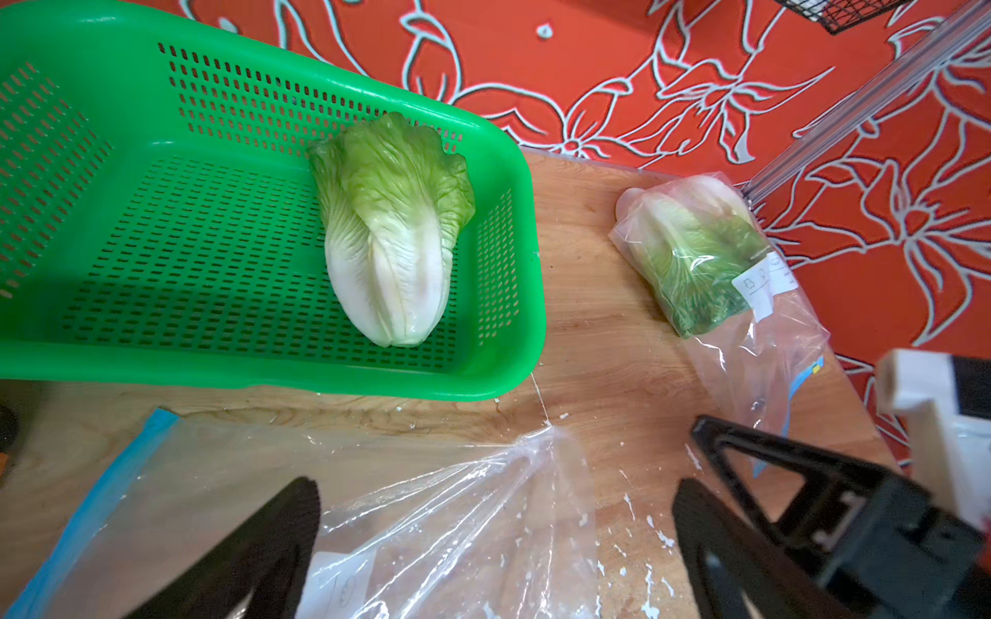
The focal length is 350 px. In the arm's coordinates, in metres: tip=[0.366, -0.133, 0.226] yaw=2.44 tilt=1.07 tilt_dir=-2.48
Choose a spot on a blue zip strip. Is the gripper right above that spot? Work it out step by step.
Blue zip strip: at (101, 501)
Going straight down, the gripper lands at: (403, 518)
Error right in the picture ≈ -0.180 m
Error up in the picture ≈ 0.007 m
Picture right, in the arm's axes = (cos(yaw), sin(yaw)) = (cos(2.44), sin(2.44)) = (-0.764, 0.645)
Picture up, in the arm's axes = (-sin(yaw), cos(yaw)) = (-0.645, -0.764)
Move = error right × picture right + error up × picture up = -0.180 × (-0.764, 0.645) + 0.007 × (-0.645, -0.764) = (0.133, -0.121) m
Goal = tip + move = (0.366, -0.133) + (0.133, -0.121) = (0.499, -0.254) m
Length of the move = √(0.133² + (-0.121)²) = 0.180 m
Lined up (within 0.02 m)? 0.180 ≥ 0.02, so no
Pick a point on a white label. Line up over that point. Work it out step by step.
White label: at (338, 574)
Going straight down, the gripper lands at: (403, 518)
Error right in the picture ≈ -0.038 m
Error up in the picture ≈ -0.031 m
Picture right, in the arm's axes = (cos(yaw), sin(yaw)) = (cos(2.44), sin(2.44)) = (-0.764, 0.645)
Picture up, in the arm's axes = (-sin(yaw), cos(yaw)) = (-0.645, -0.764)
Move = error right × picture right + error up × picture up = -0.038 × (-0.764, 0.645) + (-0.031) × (-0.645, -0.764) = (0.049, -0.001) m
Goal = tip + move = (0.366, -0.133) + (0.049, -0.001) = (0.415, -0.134) m
Length of the move = √(0.049² + (-0.001)²) = 0.049 m
Lined up to begin with (within 0.02 m)? 0.049 ≥ 0.02, so no
